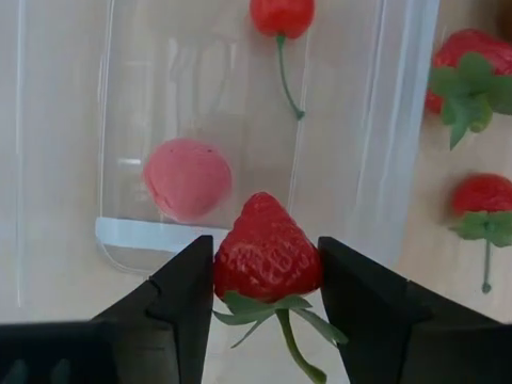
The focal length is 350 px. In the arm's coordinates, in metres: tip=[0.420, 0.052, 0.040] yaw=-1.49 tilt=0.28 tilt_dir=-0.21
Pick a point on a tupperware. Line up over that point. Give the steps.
Tupperware: pixel (56, 160)
Going straight down, the gripper lands at: (271, 255)
Offset right in the picture: about -0.083 m
Offset up in the picture: about 0.032 m
Picture right, in the arm's axes = (cos(yaw), sin(yaw)) = (cos(-1.49), sin(-1.49)) = (0.081, -0.997)
Picture up, in the arm's axes = (-sin(yaw), cos(yaw)) = (0.997, 0.081)
Move = offset right * picture right + offset up * picture up = -0.083 * (0.081, -0.997) + 0.032 * (0.997, 0.081) = (0.025, 0.085) m
New position = tip + move = (0.420, 0.052) + (0.025, 0.085) = (0.445, 0.137) m
Distance to move = sqrt(0.025^2 + 0.085^2) = 0.089 m
Lined up already (within 0.02 m)? 0.089 >= 0.02, so no
